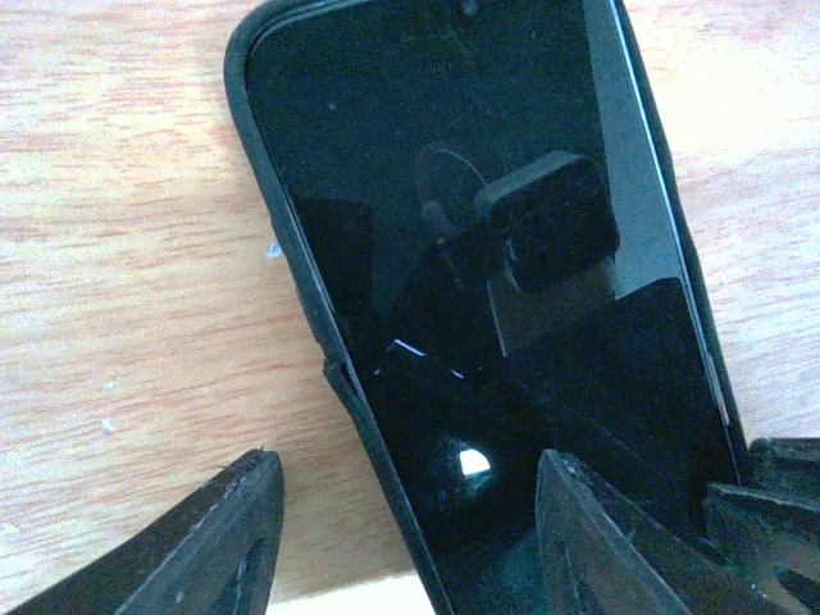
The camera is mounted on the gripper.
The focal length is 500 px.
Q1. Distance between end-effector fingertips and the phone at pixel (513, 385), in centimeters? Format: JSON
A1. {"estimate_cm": 2.7}

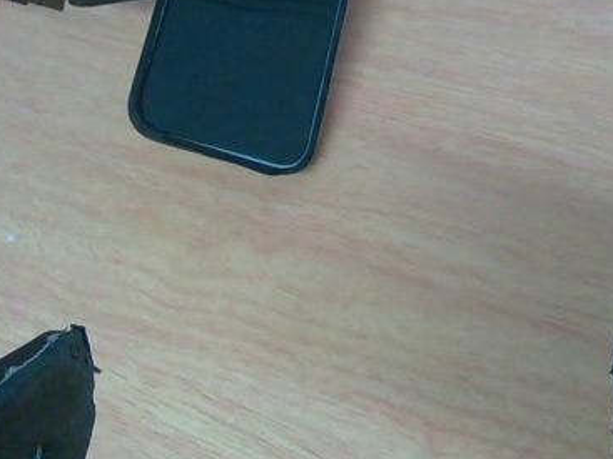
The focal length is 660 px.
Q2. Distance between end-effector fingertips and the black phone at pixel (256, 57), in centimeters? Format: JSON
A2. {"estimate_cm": 18.6}

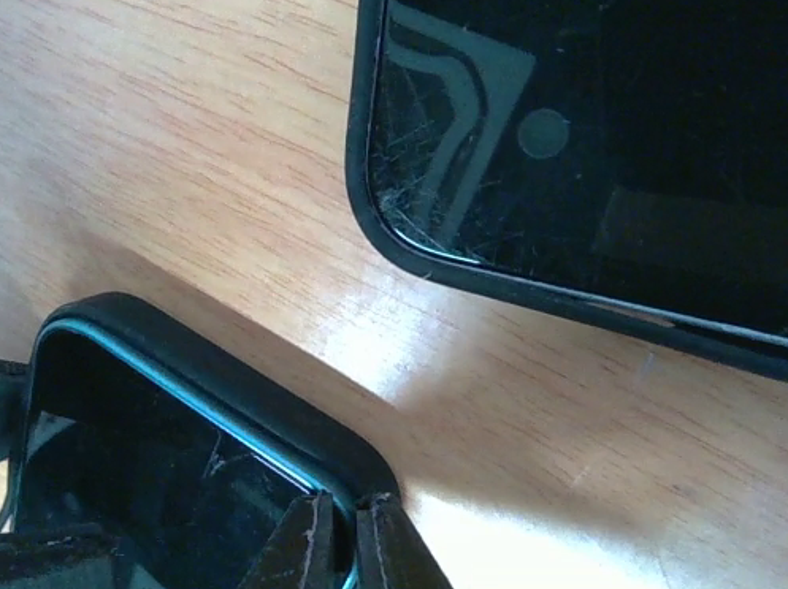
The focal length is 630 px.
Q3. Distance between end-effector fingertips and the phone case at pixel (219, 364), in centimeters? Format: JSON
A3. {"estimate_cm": 3.5}

